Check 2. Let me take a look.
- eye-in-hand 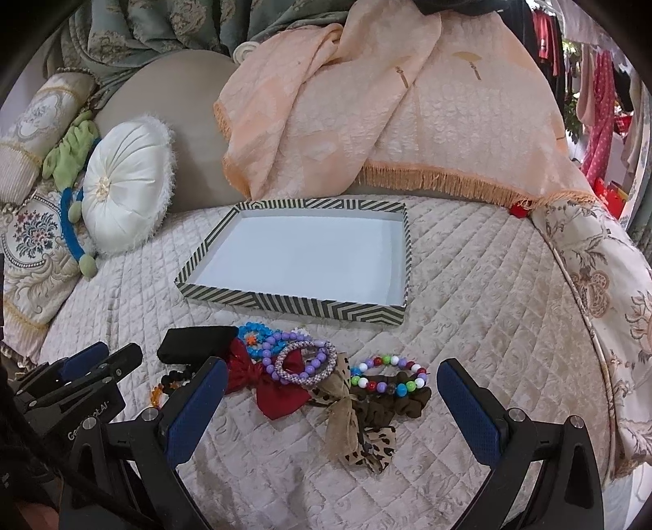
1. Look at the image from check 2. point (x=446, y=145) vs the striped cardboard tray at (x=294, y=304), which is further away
point (x=446, y=145)
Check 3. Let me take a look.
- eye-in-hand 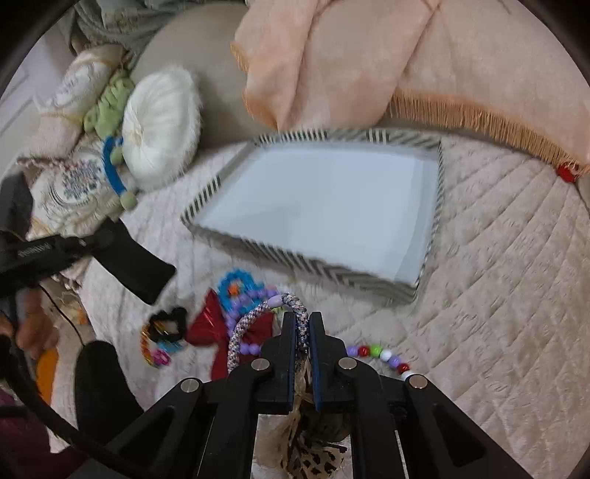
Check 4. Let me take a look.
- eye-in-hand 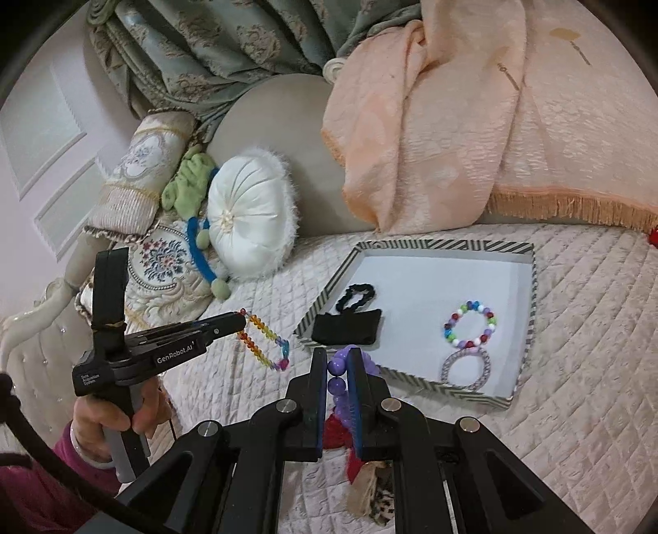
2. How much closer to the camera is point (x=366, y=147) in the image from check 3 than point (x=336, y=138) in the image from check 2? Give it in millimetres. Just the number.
121
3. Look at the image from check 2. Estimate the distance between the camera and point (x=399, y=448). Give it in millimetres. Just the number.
188
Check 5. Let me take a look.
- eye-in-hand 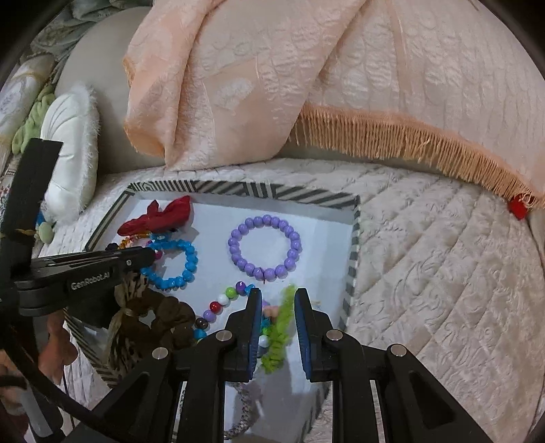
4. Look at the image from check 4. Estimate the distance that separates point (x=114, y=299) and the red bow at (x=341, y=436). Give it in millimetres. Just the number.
261
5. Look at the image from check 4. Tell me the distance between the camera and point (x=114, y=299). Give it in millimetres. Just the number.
138
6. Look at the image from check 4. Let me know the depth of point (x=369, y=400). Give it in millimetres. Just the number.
83
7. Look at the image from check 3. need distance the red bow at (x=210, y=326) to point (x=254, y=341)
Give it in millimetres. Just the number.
53
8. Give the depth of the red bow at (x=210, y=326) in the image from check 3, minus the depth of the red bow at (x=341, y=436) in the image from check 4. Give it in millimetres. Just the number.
-50
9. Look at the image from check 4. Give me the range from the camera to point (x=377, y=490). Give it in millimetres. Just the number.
183
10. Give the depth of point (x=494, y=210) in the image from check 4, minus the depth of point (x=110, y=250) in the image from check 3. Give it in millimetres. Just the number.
183
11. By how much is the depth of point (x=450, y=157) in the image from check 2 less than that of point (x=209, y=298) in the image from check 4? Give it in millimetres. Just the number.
381
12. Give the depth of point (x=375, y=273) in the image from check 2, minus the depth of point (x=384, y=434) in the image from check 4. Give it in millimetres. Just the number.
273
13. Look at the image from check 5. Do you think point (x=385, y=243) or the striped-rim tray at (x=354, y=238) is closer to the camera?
striped-rim tray at (x=354, y=238)
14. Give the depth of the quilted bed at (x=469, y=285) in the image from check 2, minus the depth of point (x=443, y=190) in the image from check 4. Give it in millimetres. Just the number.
-81
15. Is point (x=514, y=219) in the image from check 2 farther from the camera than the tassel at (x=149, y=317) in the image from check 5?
yep
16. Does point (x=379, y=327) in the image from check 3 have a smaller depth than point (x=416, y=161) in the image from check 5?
yep
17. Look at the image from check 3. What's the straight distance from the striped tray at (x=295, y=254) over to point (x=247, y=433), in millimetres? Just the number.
157
